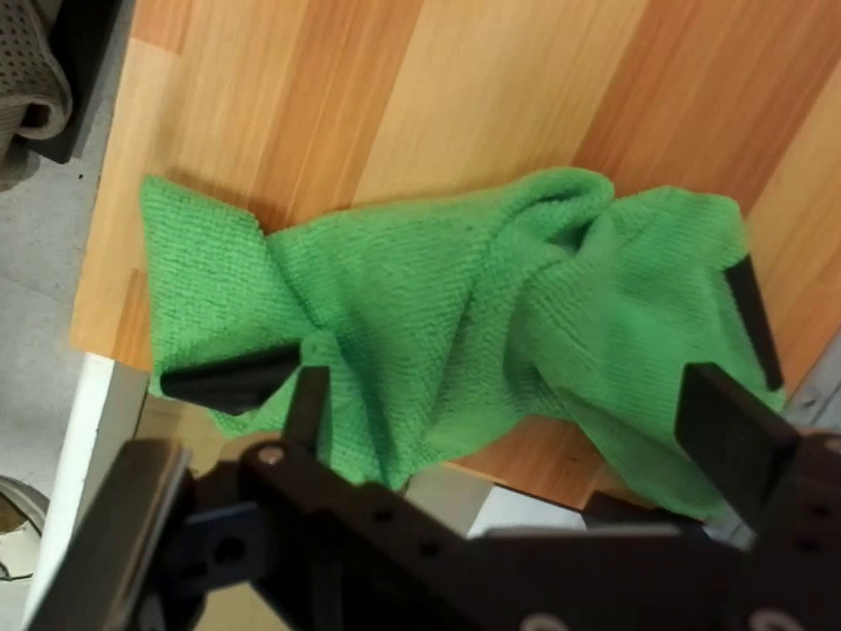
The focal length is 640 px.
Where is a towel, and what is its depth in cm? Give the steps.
Location: (495, 305)
Edge pixels: (151, 295), (772, 356)
Apparent span = sqrt((772 - 151)**2 + (356 - 295)**2) = 624 px
Actual span ~ 19.0 cm
Distance = focal length * actual span / apparent span = 640 * 19.0 / 624 = 19.5 cm
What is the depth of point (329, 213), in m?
0.196
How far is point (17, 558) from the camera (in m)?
0.661
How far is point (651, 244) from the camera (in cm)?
18.8
